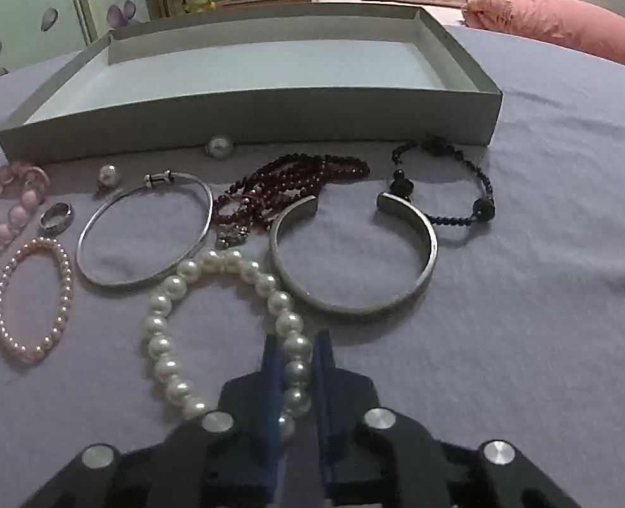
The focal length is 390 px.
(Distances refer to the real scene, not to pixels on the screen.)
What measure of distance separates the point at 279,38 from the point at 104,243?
0.26 metres

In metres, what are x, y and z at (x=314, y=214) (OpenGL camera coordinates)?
(0.001, 0.018, -0.171)

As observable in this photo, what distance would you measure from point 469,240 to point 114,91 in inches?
11.41

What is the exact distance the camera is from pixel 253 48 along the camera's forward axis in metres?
0.31

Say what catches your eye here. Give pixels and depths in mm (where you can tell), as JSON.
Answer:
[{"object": "purple cloth", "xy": [584, 295], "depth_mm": 136}, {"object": "grey tray", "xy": [248, 118], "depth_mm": 192}, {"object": "dark red beads", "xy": [293, 185], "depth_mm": 181}, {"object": "dark cord bracelet", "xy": [445, 188]}, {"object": "white pearl bracelet", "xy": [229, 340]}]

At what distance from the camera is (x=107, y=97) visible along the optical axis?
0.27 m

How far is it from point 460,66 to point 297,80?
11.7 centimetres

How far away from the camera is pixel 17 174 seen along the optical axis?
0.662ft

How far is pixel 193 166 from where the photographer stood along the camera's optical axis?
19.6cm

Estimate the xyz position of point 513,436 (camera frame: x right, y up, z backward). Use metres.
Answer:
(0.065, -0.059, -0.103)

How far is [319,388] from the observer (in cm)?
9.2

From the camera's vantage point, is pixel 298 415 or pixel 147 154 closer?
pixel 298 415

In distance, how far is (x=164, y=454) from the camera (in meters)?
0.06

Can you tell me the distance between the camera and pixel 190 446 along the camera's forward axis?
66mm

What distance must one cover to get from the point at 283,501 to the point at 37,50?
143.0cm

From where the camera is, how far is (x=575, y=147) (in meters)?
0.21

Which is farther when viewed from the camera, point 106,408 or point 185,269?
point 185,269

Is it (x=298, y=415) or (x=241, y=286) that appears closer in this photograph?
(x=298, y=415)
